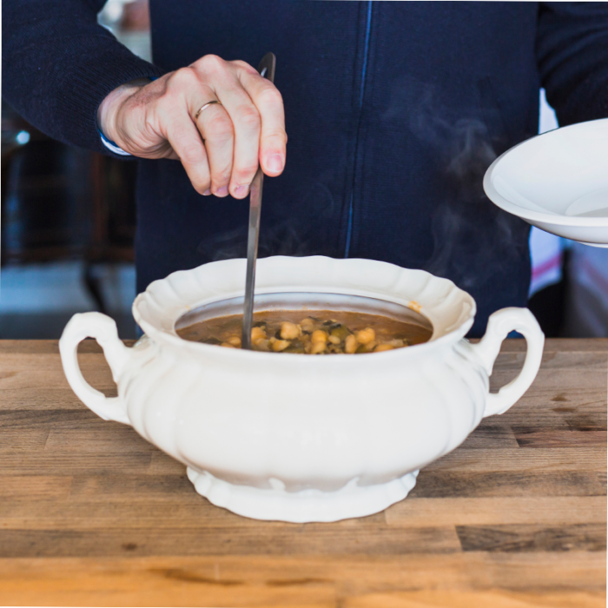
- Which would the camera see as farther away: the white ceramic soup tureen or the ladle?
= ladle
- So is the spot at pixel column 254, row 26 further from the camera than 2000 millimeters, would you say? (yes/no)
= no
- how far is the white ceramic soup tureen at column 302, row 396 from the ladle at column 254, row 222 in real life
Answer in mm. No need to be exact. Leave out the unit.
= 162
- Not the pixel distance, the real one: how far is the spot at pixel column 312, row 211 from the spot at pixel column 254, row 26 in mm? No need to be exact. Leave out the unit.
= 203
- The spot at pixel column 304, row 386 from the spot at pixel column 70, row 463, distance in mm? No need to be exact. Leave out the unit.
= 222
